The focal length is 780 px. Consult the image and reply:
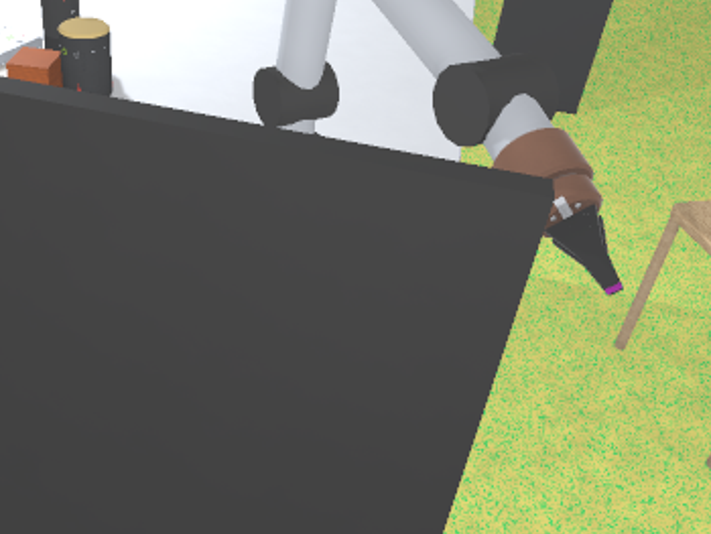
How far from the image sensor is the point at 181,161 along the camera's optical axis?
0.458 m

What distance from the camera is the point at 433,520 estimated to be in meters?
0.620

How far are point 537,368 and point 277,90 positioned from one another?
1.423 m

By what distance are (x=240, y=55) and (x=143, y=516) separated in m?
0.832

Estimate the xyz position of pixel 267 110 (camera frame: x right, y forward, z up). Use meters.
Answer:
(-0.111, 0.958, 0.197)

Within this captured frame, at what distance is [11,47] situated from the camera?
1.163 metres

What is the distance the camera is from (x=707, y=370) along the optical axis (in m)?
2.240

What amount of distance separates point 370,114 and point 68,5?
1.661 ft

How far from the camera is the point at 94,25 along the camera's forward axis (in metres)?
1.054

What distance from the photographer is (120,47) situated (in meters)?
1.258

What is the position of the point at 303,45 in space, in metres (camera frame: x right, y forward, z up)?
(-0.061, 0.894, 0.261)

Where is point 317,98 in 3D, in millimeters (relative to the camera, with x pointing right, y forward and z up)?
(-47, 950, 210)

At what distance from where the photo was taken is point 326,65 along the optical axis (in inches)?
37.81

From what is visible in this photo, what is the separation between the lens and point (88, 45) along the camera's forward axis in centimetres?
103.4

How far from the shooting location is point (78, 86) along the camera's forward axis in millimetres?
1070
